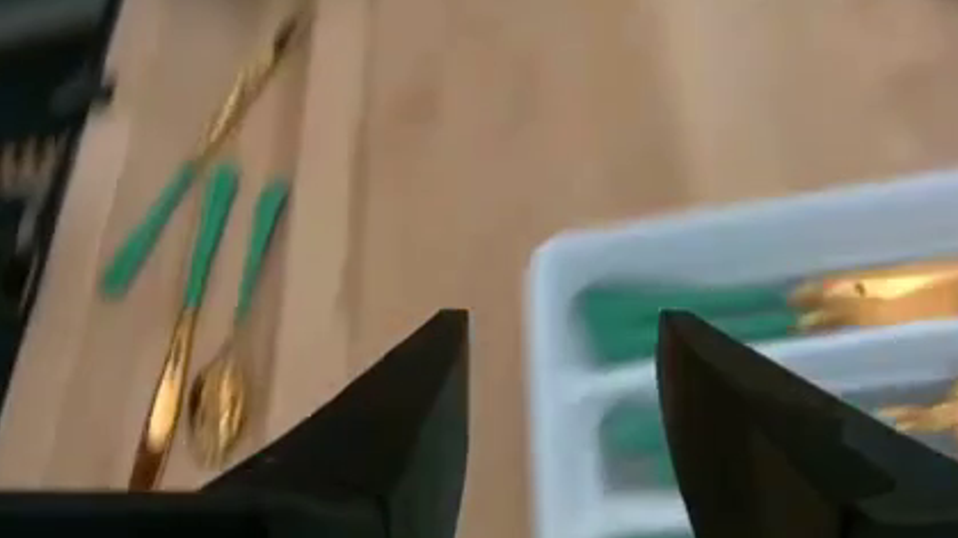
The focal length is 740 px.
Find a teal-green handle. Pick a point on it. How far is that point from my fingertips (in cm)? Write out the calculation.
Where the fingertips would meet: at (568, 336), depth ≈ 10.9 cm
Teal-green handle: at (136, 248), depth ≈ 47.3 cm
Ahead = object depth − fingertip depth = 47.3 − 10.9 = 36.4 cm
Right of the fingertips ≈ -24.3 cm
Down from the fingertips ≈ 0.6 cm
Total distance = √(ahead² + right² + down²) = √(36.4² + (-24.3)² + 0.6²) = 43.8 cm
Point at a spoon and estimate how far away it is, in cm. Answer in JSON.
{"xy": [222, 381], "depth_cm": 40.9}
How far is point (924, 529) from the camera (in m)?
0.052
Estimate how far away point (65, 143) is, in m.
0.545
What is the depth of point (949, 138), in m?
0.359
